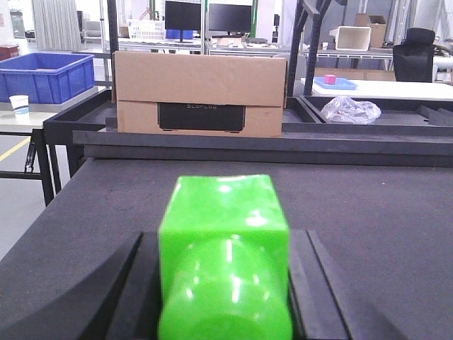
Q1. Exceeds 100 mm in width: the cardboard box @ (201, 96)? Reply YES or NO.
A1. YES.

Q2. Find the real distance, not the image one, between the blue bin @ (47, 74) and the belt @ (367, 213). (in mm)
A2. Around 1276 mm, point to point.

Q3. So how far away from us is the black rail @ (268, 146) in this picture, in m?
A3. About 0.970 m from the camera.

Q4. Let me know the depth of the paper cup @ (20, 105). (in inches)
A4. 54.4 in or so.

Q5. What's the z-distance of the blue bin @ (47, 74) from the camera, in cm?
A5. Depth: 141.0 cm.

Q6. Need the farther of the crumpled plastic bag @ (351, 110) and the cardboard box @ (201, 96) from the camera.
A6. That's the crumpled plastic bag.

